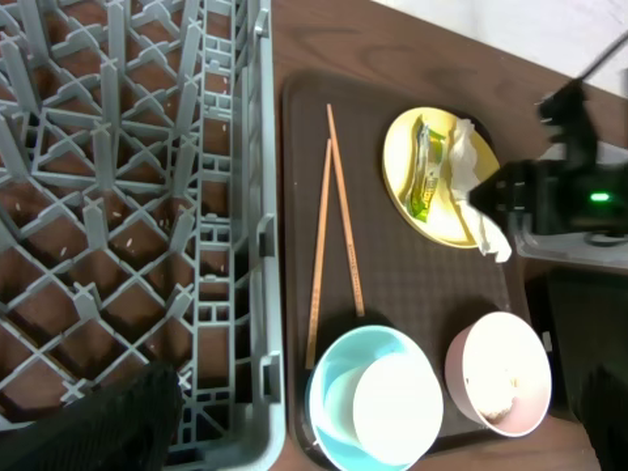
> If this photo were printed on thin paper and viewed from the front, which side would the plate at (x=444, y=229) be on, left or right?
right
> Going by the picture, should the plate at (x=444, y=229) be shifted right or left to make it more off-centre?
right
